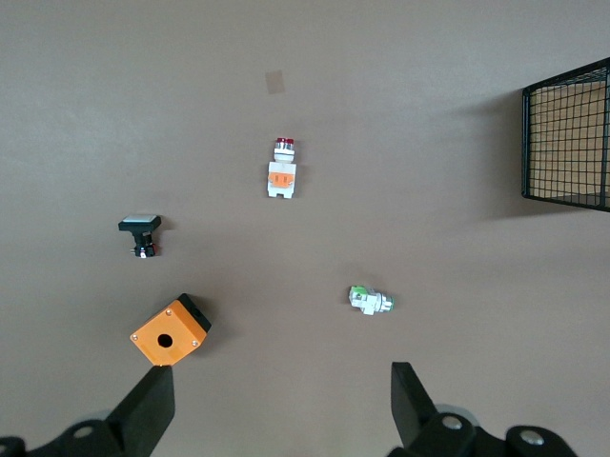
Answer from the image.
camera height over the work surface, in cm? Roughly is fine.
The camera is at 55 centimetres.
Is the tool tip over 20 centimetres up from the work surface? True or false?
true
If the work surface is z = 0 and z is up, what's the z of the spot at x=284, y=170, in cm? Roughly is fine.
Its height is 3 centimetres.
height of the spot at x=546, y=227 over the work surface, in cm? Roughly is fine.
Its height is 0 centimetres.
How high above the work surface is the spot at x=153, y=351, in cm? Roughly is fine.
It's 6 centimetres up.
